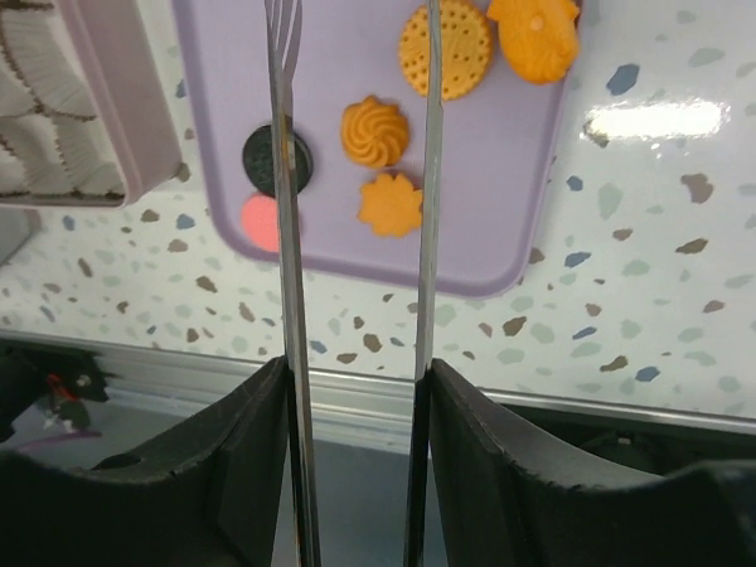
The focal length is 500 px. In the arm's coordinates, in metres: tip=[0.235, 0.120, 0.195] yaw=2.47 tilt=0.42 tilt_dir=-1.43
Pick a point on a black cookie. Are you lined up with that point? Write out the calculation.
Black cookie: at (260, 158)
Spot straight below the gripper: (455, 175)
Gap right in the image ≈ -0.123 m
Gap up in the image ≈ 0.002 m
Image right, in the arm's axes = (cos(yaw), sin(yaw)) = (cos(2.47), sin(2.47)) = (-0.783, 0.622)
Image up, in the arm's axes = (-sin(yaw), cos(yaw)) = (-0.622, -0.783)
Move = gap right × image right + gap up × image up = -0.123 × (-0.783, 0.622) + 0.002 × (-0.622, -0.783) = (0.095, -0.078) m
New position = tip + move = (0.235, 0.120) + (0.095, -0.078) = (0.330, 0.042) m
Distance to move = √(0.095² + (-0.078)²) = 0.123 m
Lined up (within 0.02 m)? 0.123 ≥ 0.02, so no
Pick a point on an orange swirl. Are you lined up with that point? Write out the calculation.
Orange swirl: at (373, 131)
Spot straight below the gripper: (455, 175)
Gap right in the image ≈ -0.048 m
Gap up in the image ≈ 0.025 m
Image right, in the arm's axes = (cos(yaw), sin(yaw)) = (cos(2.47), sin(2.47)) = (-0.783, 0.622)
Image up, in the arm's axes = (-sin(yaw), cos(yaw)) = (-0.622, -0.783)
Move = gap right × image right + gap up × image up = -0.048 × (-0.783, 0.622) + 0.025 × (-0.622, -0.783) = (0.022, -0.049) m
New position = tip + move = (0.235, 0.120) + (0.022, -0.049) = (0.257, 0.071) m
Distance to move = √(0.022² + (-0.049)²) = 0.054 m
Lined up (within 0.02 m)? 0.054 ≥ 0.02, so no
